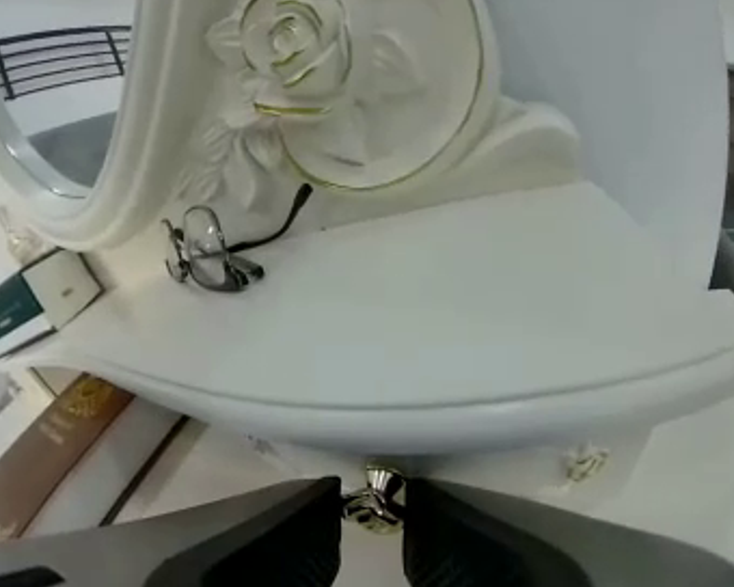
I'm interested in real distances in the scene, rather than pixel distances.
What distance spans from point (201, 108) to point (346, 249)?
132mm

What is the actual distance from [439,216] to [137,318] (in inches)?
7.53

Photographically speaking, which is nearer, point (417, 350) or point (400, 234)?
point (417, 350)

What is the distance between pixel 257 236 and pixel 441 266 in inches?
5.80

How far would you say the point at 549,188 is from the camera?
144 millimetres

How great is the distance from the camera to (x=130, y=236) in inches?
10.06

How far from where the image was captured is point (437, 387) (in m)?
0.063

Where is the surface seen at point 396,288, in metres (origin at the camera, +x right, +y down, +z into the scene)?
(0.009, -0.002, 0.104)

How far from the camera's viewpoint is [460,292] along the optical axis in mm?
90

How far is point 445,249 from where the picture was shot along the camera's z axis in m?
0.117

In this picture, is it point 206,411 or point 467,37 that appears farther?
point 467,37

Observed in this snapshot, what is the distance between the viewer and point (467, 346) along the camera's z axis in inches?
2.77

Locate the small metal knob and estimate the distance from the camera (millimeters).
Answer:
(376, 497), 94 millimeters

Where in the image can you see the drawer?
(480, 454)

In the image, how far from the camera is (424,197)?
0.164m

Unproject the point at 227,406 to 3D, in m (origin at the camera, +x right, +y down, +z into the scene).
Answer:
(-0.038, 0.031, 0.082)

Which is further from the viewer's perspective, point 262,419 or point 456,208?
point 456,208

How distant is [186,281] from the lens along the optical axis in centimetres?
21.2

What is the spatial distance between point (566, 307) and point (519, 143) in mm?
100
